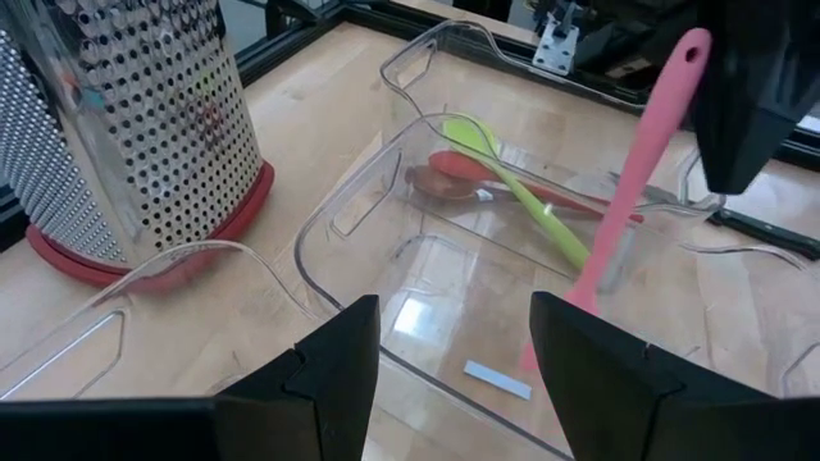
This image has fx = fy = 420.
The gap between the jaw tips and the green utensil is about 0.323 m.
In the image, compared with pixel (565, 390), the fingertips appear higher.
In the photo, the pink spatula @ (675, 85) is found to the right of the gripper.
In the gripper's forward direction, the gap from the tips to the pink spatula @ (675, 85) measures 0.078 m.
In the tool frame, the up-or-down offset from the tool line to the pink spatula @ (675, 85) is 0.056 m up.
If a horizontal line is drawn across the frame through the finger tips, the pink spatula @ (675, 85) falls above it.
